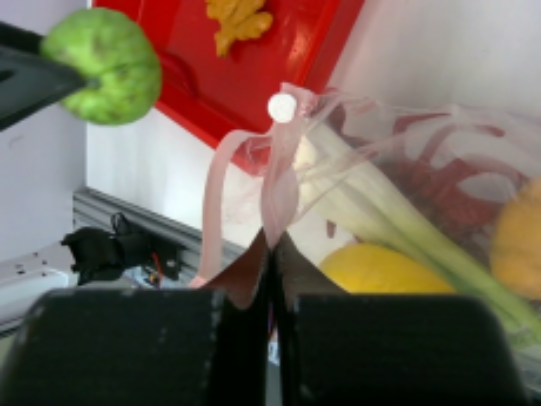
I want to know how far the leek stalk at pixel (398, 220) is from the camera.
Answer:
about 31.2 centimeters
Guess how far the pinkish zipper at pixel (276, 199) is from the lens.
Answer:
about 14.8 centimeters
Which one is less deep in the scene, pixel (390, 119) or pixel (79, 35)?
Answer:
pixel (79, 35)
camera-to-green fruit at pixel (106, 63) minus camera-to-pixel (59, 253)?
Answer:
about -27.4 centimeters
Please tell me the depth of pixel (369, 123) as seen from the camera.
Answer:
about 38.6 centimeters
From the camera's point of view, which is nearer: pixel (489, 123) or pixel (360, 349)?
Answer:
pixel (360, 349)
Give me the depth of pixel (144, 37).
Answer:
about 24.2 centimeters
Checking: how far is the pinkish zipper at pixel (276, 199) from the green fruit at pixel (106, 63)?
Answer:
about 16.3 centimeters
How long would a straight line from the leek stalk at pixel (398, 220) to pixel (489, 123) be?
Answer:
about 13.7 centimeters
